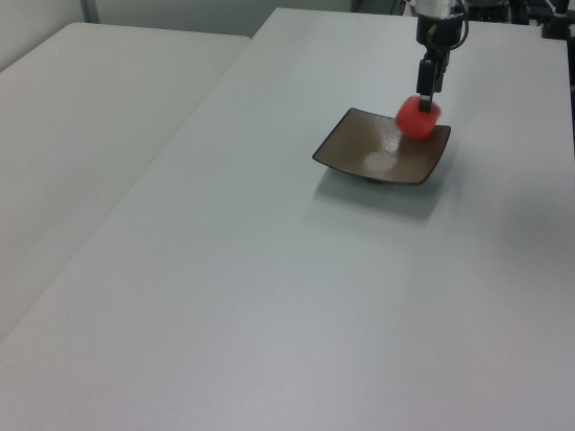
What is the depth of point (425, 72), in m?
1.088
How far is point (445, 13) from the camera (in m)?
1.049
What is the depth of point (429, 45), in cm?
109.3
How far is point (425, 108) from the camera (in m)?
1.141
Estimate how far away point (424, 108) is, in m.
1.141
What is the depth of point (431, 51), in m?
1.096
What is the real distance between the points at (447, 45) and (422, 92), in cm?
8.8
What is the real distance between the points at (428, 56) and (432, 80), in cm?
4.6
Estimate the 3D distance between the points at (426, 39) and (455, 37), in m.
0.048
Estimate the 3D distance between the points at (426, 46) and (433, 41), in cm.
1.7
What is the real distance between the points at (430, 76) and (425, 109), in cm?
7.3
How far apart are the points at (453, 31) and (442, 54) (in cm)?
6.3
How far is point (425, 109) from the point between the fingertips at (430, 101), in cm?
5.4
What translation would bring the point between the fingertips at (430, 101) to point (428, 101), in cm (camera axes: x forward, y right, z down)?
-5.5, -2.0, 0.7
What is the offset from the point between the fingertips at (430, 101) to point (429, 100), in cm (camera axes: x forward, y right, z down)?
-5.7, -1.9, 0.5
